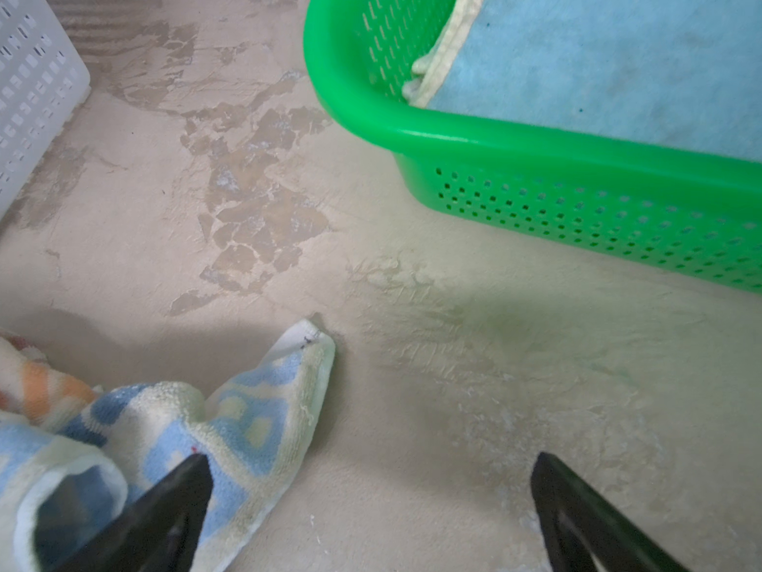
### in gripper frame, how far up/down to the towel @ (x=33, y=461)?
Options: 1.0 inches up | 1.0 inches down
1.0 inches down

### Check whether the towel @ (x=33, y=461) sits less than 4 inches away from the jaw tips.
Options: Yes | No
No

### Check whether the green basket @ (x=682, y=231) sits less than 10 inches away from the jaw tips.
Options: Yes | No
Yes

